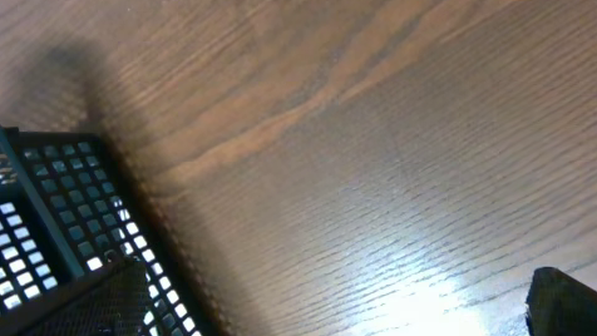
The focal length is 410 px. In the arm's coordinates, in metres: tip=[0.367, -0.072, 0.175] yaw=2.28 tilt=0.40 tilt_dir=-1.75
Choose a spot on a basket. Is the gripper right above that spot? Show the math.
Basket: pixel (39, 210)
Where the gripper would land: (407, 164)
Gap right in the image ≈ -0.218 m
Gap up in the image ≈ -0.027 m
Image right, in the arm's axes = (cos(yaw), sin(yaw)) = (cos(2.28), sin(2.28)) = (-0.651, 0.759)
Image up, in the arm's axes = (-sin(yaw), cos(yaw)) = (-0.759, -0.651)
Move = gap right × image right + gap up × image up = -0.218 × (-0.651, 0.759) + (-0.027) × (-0.759, -0.651) = (0.162, -0.148) m
New position = tip + move = (0.367, -0.072) + (0.162, -0.148) = (0.529, -0.220) m
Length of the move = √(0.162² + (-0.148)²) = 0.219 m
Lined up (within 0.02 m)? 0.219 ≥ 0.02, so no
